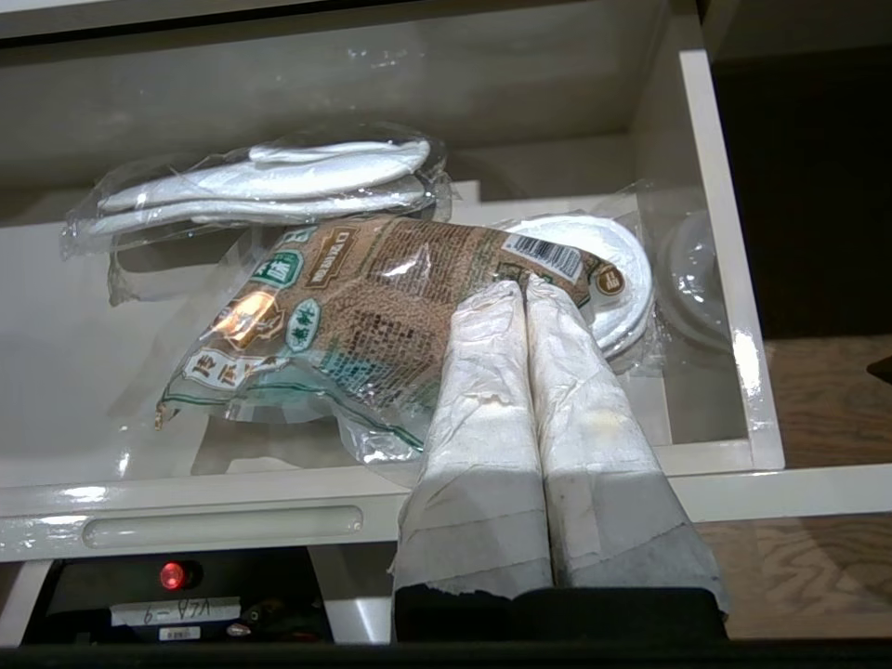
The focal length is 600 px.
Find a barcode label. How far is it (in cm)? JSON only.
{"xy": [556, 256], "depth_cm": 37.0}
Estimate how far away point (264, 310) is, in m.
0.381
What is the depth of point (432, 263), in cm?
37.1
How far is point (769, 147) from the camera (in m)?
0.929
